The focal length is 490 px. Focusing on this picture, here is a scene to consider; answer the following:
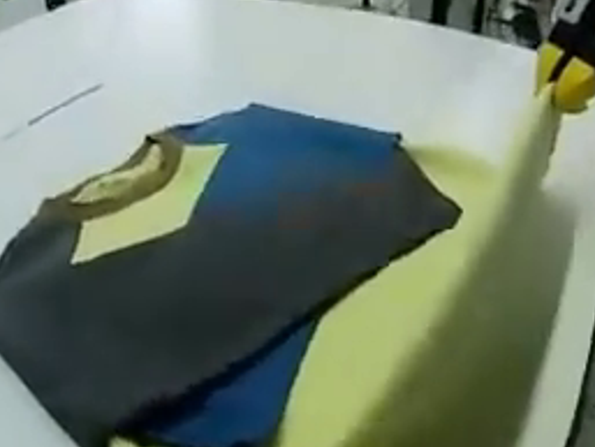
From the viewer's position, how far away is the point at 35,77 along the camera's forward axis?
2.012 ft

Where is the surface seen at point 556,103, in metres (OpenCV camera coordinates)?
(0.178, -0.085, 0.297)

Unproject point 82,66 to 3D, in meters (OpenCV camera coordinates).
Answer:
(-0.306, -0.229, 0.627)

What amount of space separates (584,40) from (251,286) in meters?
0.28

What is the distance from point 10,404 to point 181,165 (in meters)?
0.23

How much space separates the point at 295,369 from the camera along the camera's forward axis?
237mm

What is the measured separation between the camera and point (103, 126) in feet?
1.53

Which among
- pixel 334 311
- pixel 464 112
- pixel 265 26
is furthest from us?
pixel 265 26

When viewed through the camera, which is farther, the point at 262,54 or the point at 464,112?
the point at 262,54

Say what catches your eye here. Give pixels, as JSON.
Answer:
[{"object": "yellow garment", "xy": [429, 371]}]

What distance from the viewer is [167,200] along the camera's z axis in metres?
0.35

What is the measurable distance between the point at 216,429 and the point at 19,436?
106 mm

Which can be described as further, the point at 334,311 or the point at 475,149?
the point at 475,149

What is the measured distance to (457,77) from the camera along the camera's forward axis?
54.8 cm

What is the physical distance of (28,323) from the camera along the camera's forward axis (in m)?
0.25

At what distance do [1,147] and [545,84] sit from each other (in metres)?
0.51

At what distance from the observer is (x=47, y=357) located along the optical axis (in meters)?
0.23

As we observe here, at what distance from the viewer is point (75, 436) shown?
0.658 ft
